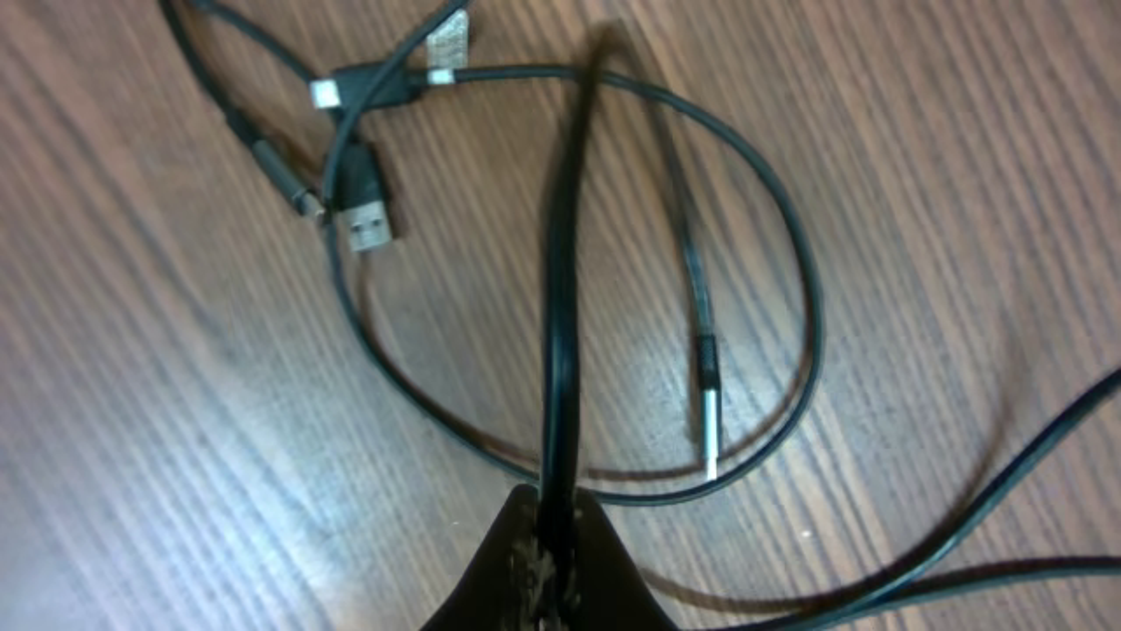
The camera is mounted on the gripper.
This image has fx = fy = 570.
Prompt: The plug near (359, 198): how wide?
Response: 1.4 centimeters

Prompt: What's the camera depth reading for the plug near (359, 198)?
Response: 16.7 centimeters

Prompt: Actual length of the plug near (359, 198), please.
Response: 3.2 centimeters

